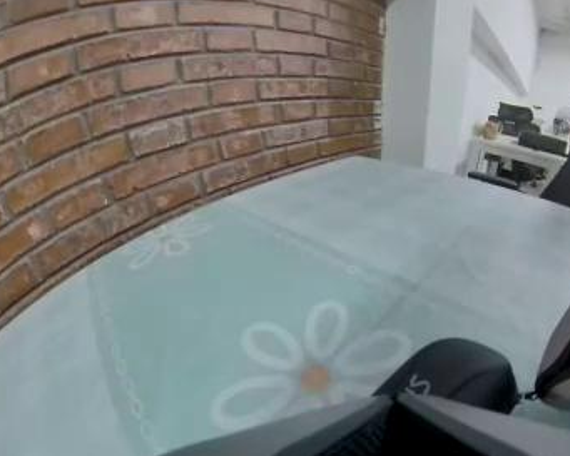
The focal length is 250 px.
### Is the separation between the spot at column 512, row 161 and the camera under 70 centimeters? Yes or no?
no

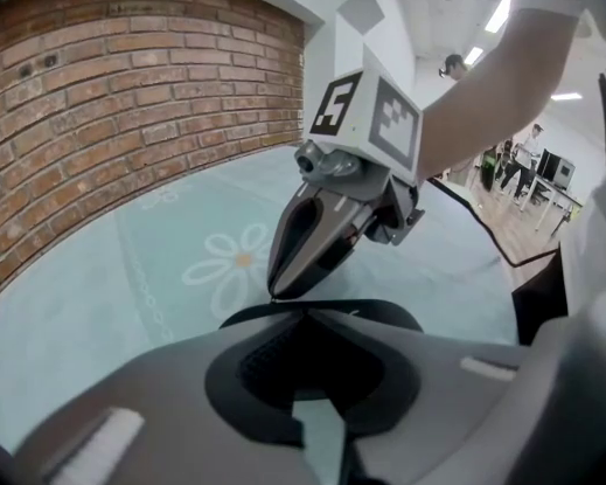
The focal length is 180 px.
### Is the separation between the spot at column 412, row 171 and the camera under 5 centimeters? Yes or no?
no

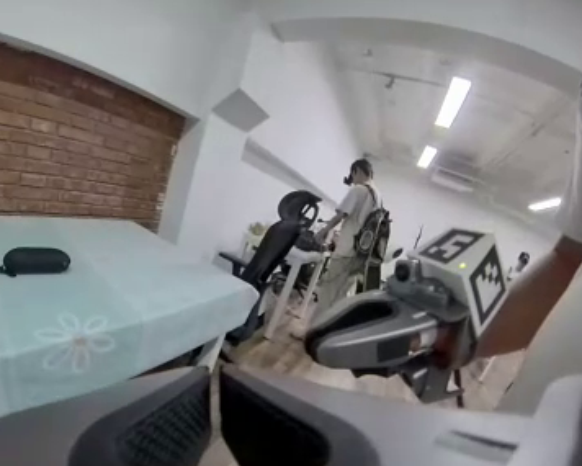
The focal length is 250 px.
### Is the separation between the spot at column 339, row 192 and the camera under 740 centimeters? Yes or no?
yes

